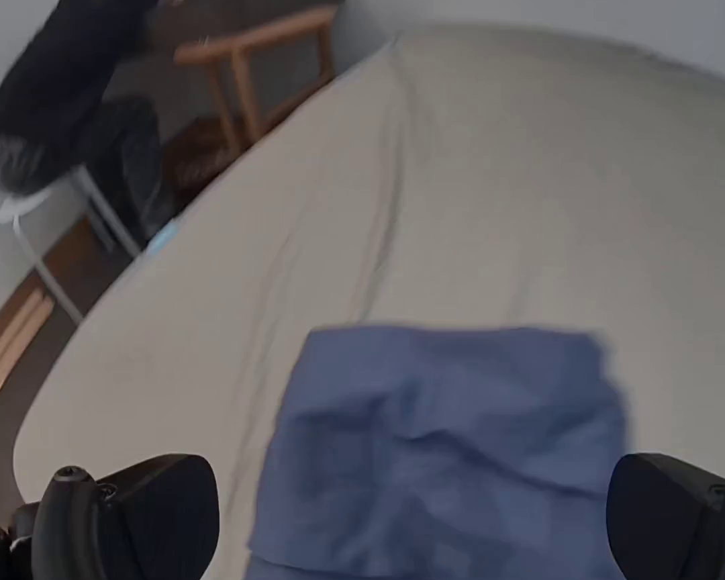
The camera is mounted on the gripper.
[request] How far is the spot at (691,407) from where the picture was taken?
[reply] approximately 22.6cm
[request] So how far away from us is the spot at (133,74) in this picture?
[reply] approximately 97.6cm
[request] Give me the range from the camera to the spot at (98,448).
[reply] approximately 28.1cm
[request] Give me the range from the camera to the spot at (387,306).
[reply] approximately 34.1cm
